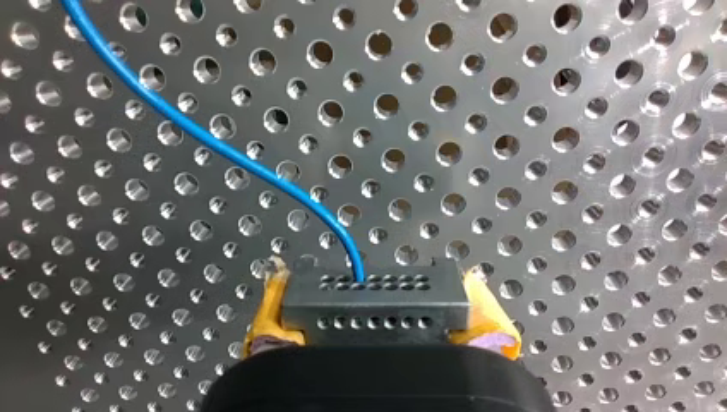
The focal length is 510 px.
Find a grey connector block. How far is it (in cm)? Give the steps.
Location: (400, 309)
Edges: (282, 309), (467, 299)
Size in pixels = √((467 - 282)² + (309 - 299)²) = 185 px
True size ≈ 4.0 cm
Distance from the camera = focal length · true size / size in pixels = 510 · 4.0 / 185 = 11.0 cm
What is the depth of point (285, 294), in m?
0.12
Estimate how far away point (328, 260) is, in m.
0.21
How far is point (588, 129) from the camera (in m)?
0.18
